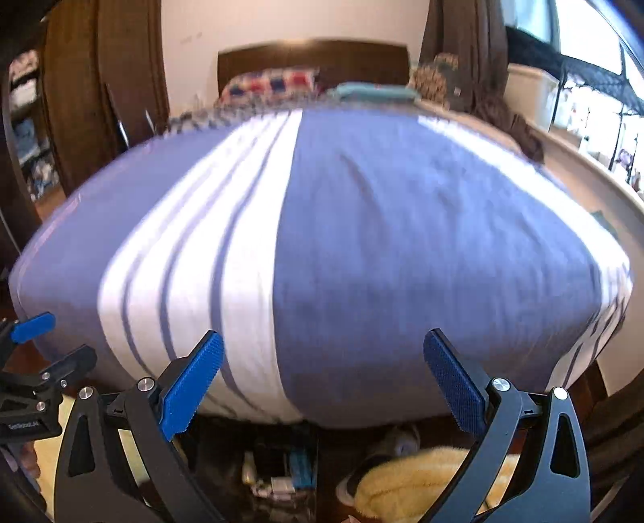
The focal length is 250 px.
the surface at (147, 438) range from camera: 41 mm
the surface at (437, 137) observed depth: 579 mm
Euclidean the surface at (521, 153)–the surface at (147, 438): 1316 mm
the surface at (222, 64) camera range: 1339 mm
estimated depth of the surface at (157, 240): 236 mm
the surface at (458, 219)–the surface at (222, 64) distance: 2087 mm
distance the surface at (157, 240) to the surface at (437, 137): 700 mm
